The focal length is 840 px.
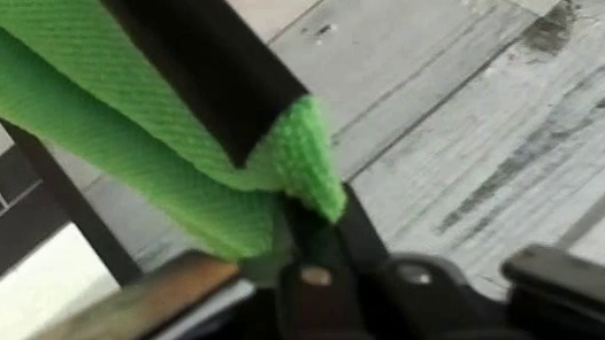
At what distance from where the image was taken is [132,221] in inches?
17.53

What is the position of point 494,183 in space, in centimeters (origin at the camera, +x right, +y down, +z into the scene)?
(8.7, 0.6, 40.4)

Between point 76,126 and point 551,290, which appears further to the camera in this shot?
point 76,126

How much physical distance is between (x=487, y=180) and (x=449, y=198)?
19mm

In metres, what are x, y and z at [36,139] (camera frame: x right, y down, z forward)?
(-0.144, -0.016, 0.444)

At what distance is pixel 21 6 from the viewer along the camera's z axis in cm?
16.7

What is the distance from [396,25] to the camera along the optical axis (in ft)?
1.555

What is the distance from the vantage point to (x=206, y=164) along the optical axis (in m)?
0.170

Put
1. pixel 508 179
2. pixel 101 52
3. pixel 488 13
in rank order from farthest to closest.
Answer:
pixel 488 13, pixel 508 179, pixel 101 52

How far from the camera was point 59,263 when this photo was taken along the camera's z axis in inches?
20.72

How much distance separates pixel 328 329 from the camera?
0.111m

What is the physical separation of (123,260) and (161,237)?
0.024m

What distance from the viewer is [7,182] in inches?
21.41

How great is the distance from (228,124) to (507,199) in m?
0.265

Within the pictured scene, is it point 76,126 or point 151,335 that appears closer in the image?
point 151,335

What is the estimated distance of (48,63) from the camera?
0.180 metres

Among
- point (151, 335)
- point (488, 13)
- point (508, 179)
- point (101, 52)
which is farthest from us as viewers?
point (488, 13)

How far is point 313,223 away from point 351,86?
0.309 m

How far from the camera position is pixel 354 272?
0.138 m

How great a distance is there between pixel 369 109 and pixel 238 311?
33.7 centimetres

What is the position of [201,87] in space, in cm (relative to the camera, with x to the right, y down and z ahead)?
(-1.9, -1.5, 15.6)

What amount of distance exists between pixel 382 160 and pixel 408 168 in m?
0.015

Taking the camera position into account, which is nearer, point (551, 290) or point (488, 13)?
point (551, 290)
